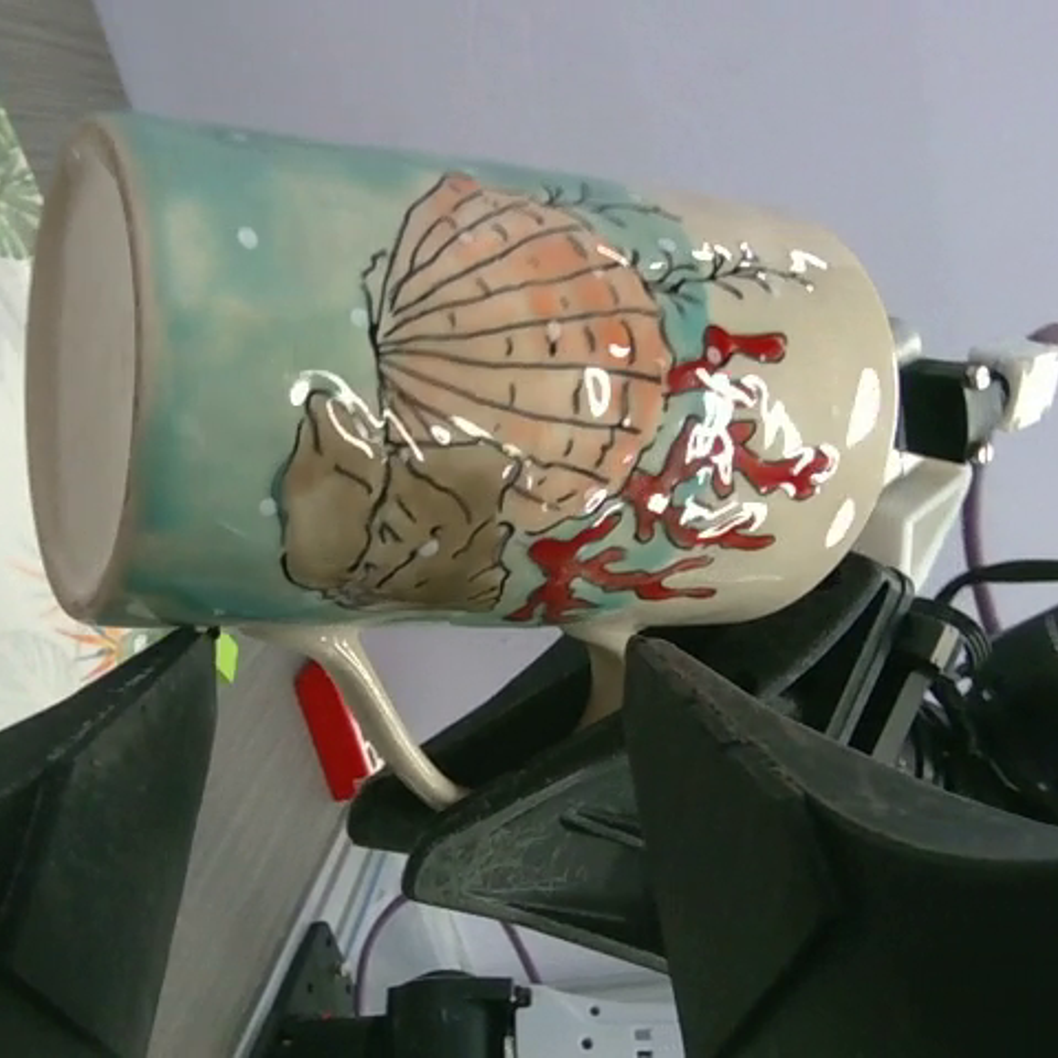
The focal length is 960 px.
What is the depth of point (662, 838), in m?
0.12
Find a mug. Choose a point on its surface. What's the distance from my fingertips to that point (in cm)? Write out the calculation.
Where the fingertips would meet: at (415, 649), depth: about 14.9 cm
Mug: at (435, 386), depth: about 11.5 cm
Ahead = object depth - fingertip depth = 11.5 - 14.9 = -3.4 cm
Right of the fingertips: about 0.3 cm
Down from the fingertips: about -3.6 cm
Straight-line distance = sqrt(ahead^2 + right^2 + down^2) = sqrt((-3.4)^2 + 0.3^2 + (-3.6)^2) = 5.0 cm
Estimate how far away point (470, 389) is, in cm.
11.7
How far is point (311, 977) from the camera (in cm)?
59.4
